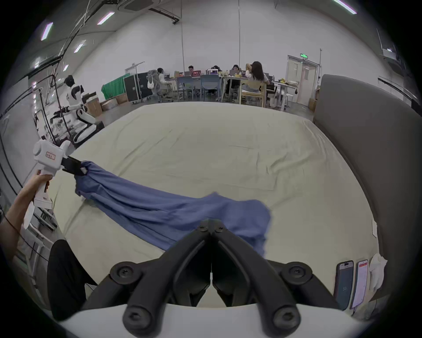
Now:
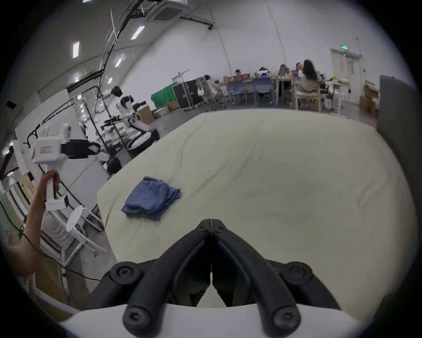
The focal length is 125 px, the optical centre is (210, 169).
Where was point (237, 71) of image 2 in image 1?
[190, 67]
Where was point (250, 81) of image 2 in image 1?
[199, 78]
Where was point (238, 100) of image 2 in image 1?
[185, 96]
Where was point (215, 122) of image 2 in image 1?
[152, 113]
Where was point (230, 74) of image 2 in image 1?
[183, 69]
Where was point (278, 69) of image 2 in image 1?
[230, 68]
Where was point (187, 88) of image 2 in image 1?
[137, 80]
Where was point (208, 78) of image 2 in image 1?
[161, 71]
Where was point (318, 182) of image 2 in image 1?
[224, 154]
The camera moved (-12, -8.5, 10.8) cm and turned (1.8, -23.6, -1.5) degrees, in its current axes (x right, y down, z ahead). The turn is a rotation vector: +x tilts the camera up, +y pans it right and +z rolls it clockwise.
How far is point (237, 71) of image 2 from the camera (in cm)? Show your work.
Match in image 1: (190, 67)
Lens distortion: too large to triangulate
Depth: about 380.2 cm
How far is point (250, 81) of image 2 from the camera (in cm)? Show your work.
Match in image 1: (199, 78)
Lens distortion: too large to triangulate
Depth: about 276.8 cm
